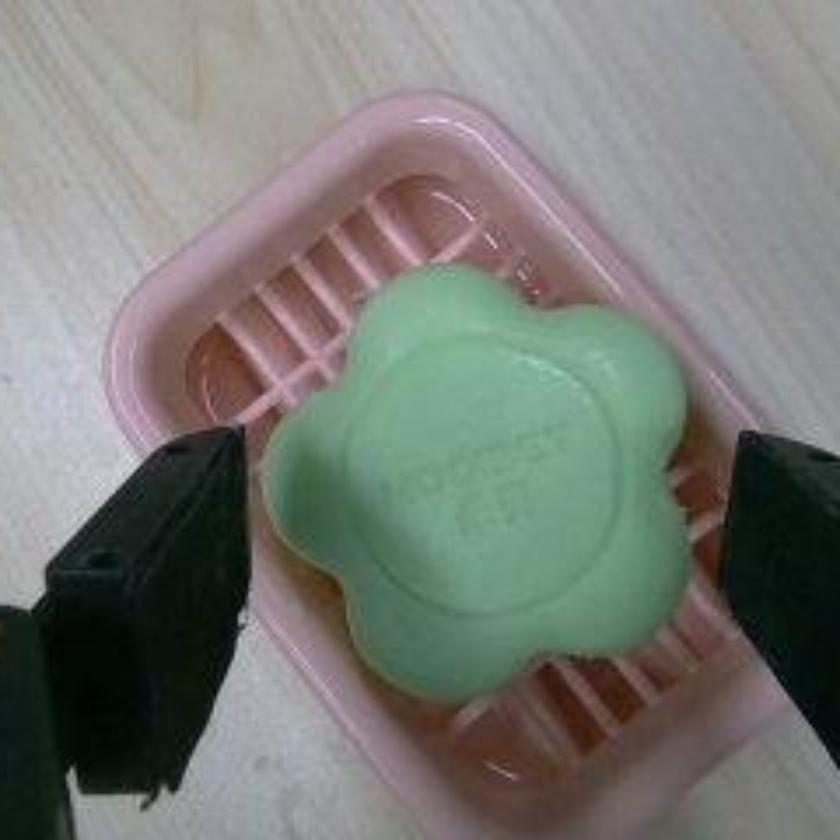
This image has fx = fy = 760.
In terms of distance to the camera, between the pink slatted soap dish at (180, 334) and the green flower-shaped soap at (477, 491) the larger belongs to the pink slatted soap dish.
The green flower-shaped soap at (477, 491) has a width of 5.8 centimeters.
